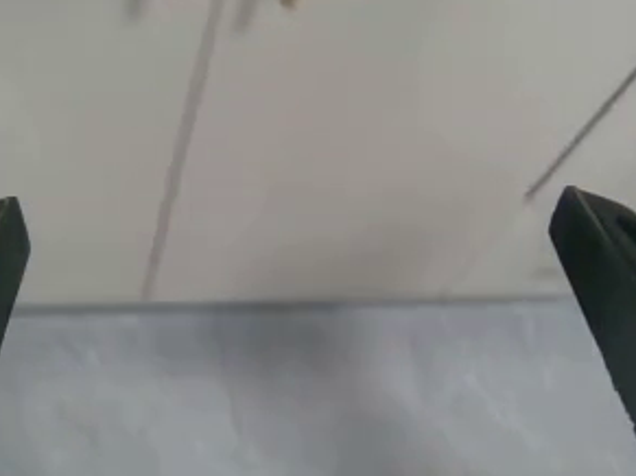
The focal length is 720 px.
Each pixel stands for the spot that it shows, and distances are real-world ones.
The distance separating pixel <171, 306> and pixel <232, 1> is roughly 20.7 in.
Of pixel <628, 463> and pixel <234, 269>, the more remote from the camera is pixel <628, 463>.
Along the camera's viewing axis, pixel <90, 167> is 23.6 in out.
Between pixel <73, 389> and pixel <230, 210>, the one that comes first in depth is pixel <230, 210>.
